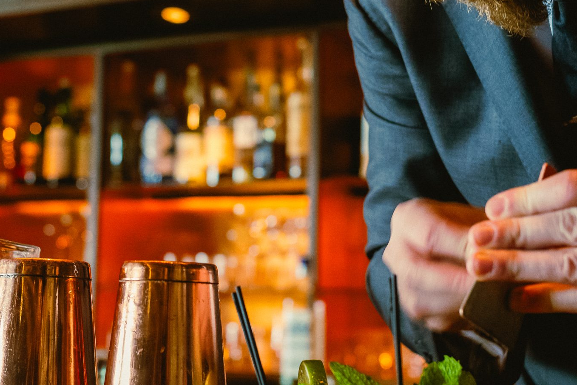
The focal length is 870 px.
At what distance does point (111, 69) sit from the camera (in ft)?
9.93

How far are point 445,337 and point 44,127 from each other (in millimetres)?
2484

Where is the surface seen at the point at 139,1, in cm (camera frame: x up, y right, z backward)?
(61, -48, -274)

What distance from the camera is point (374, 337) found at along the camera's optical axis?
274 cm

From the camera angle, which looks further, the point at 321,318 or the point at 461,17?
the point at 321,318

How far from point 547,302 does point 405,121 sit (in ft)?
2.16

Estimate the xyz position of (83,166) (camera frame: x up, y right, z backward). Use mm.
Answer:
(96, -753, -3145)

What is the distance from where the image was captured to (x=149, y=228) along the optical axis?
311cm

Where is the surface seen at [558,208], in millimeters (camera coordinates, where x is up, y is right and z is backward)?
(-13, 236, -780)

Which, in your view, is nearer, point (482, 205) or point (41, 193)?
point (482, 205)

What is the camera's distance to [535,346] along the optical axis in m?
1.29

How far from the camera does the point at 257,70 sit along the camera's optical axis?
301cm

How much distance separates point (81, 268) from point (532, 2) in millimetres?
694

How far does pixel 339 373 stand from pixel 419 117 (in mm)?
806

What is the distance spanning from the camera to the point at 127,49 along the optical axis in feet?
9.80

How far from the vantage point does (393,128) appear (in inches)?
58.4

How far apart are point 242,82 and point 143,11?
433 millimetres

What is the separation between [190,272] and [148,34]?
2.35 meters

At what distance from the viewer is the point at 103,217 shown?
2.97m

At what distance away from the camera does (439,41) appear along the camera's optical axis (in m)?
1.38

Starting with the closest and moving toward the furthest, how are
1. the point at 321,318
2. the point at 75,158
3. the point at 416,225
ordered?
the point at 416,225
the point at 321,318
the point at 75,158

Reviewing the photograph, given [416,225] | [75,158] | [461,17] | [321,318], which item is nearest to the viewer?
[416,225]
